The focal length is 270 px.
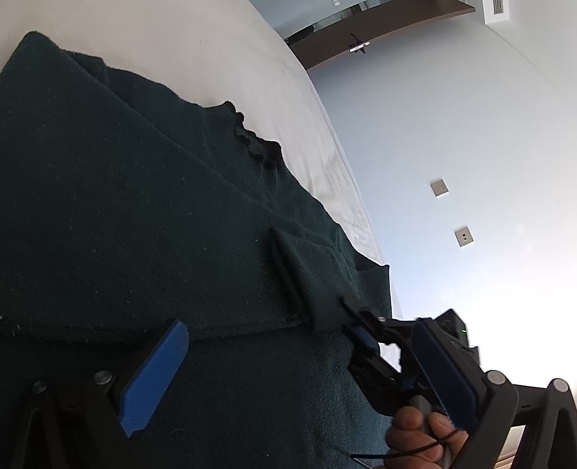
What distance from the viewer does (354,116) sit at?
1775 millimetres

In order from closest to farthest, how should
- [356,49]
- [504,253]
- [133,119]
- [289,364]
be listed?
1. [133,119]
2. [289,364]
3. [504,253]
4. [356,49]

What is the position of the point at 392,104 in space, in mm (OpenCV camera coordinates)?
(720, -914, 1643)

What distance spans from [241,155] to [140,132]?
0.13m

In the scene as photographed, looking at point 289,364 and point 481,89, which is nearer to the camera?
point 289,364

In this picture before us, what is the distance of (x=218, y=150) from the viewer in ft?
0.74

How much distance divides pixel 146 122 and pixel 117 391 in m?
0.15

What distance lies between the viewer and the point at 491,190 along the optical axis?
124.9 cm

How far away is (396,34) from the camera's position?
1653mm

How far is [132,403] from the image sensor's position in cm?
5.9

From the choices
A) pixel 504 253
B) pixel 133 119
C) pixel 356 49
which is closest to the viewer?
pixel 133 119

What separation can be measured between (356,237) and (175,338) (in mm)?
513

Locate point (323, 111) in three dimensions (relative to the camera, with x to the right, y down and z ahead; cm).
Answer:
(13.2, -47.9, 97.4)

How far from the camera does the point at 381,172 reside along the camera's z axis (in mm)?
1621

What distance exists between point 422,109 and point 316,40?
117.2 cm

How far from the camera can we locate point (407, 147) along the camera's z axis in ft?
5.09

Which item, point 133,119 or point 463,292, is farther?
point 463,292

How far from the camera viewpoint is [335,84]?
6.202 ft

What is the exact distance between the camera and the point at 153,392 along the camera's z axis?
7.3cm

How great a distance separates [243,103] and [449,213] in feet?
4.70

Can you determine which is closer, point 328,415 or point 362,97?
point 328,415

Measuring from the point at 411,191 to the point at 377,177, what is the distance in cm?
24.2

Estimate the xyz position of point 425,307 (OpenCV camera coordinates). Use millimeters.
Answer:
(779, 418, 1364)
